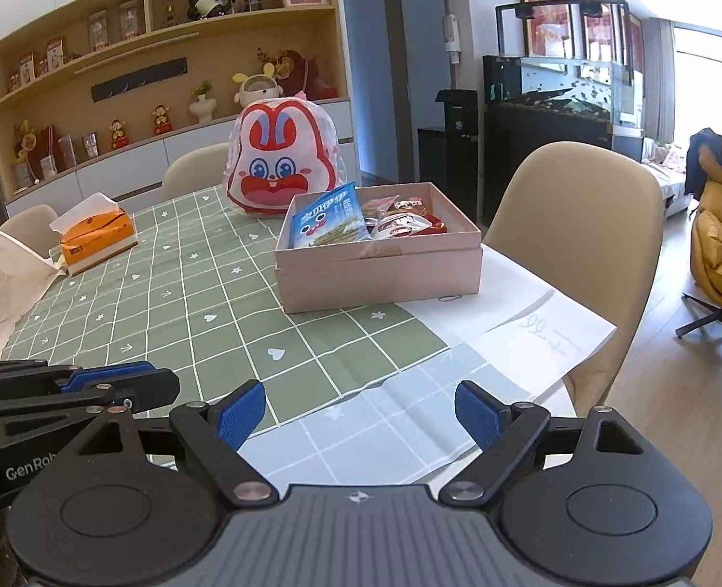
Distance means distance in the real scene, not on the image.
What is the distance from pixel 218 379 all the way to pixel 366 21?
11.229 ft

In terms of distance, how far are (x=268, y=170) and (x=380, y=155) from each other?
2906 millimetres

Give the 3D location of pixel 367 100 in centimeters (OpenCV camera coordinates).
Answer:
(6.1, -176.1, 296.5)

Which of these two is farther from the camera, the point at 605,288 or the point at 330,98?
the point at 330,98

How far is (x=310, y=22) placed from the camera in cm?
142.7

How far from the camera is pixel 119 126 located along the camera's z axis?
1.266 m

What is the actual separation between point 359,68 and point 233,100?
182.0 cm

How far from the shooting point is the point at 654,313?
5.069 feet

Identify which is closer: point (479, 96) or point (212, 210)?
point (212, 210)

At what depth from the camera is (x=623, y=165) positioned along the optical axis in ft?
1.672

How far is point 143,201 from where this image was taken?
4.247 feet

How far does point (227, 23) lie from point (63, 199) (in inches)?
41.00

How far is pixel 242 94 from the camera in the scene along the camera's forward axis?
1.388m

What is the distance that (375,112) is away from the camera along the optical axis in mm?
3031

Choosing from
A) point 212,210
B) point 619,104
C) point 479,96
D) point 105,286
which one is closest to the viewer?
point 105,286

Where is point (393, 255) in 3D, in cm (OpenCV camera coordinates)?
(3.0, -3.6, 33.3)

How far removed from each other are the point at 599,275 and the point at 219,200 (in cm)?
78.3

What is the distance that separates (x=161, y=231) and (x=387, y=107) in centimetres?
291.9

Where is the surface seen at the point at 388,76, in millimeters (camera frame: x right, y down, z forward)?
(256, -1993, 2872)

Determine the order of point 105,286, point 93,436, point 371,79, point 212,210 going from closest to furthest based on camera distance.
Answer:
1. point 93,436
2. point 105,286
3. point 212,210
4. point 371,79

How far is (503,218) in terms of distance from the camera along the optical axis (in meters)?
0.769

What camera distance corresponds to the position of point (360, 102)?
9.734ft

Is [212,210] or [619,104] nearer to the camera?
[212,210]
